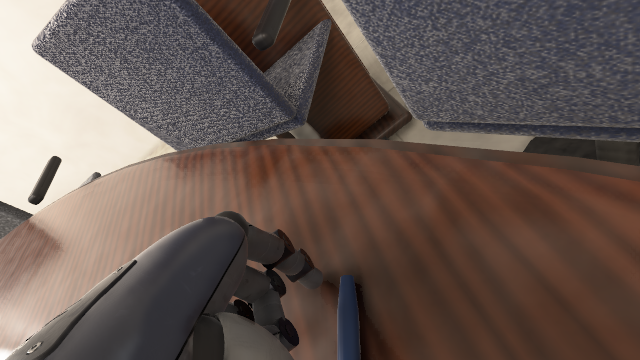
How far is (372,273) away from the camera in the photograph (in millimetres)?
203

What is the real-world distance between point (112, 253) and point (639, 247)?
48.9 centimetres

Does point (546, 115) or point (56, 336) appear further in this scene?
point (546, 115)

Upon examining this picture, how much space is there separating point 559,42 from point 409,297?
1.005 ft

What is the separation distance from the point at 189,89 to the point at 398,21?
21.52 inches

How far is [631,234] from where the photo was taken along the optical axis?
0.468 ft

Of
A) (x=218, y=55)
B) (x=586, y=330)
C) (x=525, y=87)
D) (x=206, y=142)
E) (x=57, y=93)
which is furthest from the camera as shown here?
(x=57, y=93)

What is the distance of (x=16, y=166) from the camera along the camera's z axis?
2597 millimetres

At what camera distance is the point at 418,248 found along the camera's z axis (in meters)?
0.195

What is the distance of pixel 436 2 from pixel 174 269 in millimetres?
374

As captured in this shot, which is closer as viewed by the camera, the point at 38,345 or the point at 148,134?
the point at 38,345

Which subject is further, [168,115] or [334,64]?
[334,64]

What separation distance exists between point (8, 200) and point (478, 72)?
11.622 ft

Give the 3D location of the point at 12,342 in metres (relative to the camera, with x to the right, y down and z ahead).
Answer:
(-0.414, 0.219, 0.464)

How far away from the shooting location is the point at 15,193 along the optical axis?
8.919 ft

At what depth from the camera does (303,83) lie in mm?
896

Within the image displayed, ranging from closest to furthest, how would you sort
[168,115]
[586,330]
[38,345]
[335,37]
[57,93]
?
[38,345]
[586,330]
[168,115]
[335,37]
[57,93]

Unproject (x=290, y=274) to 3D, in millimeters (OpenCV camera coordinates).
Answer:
(-16, 53, 193)

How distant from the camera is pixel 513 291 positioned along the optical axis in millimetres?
156

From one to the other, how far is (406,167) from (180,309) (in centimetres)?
17.8

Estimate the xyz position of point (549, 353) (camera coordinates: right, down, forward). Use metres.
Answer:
(0.092, 0.069, 0.138)

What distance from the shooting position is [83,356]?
0.223ft

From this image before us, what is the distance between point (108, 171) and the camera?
9.305 ft
